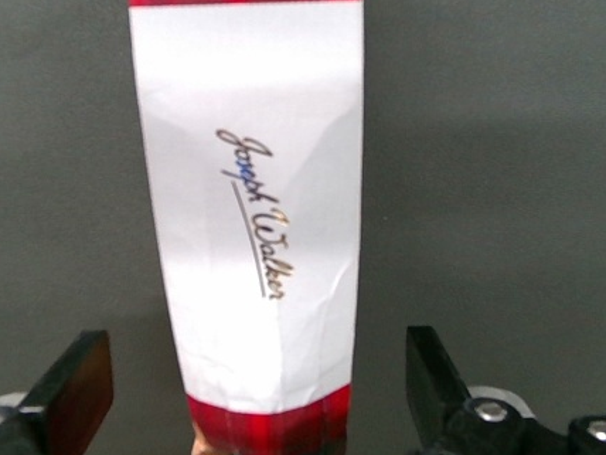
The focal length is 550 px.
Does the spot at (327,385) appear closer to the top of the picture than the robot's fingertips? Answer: No.
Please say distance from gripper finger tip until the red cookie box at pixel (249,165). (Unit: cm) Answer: The red cookie box at pixel (249,165) is 9.0 centimetres away.
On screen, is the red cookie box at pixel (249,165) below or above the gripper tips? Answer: In the picture, the red cookie box at pixel (249,165) is above the gripper tips.
